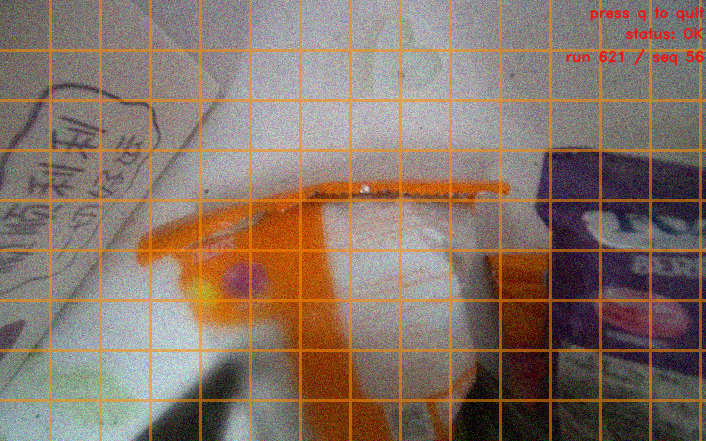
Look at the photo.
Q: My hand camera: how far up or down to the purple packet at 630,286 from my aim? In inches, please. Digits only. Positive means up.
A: 1.7
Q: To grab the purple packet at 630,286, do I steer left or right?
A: right
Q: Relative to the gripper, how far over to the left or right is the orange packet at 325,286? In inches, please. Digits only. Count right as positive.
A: -0.2
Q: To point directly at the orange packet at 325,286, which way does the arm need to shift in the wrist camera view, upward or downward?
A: up
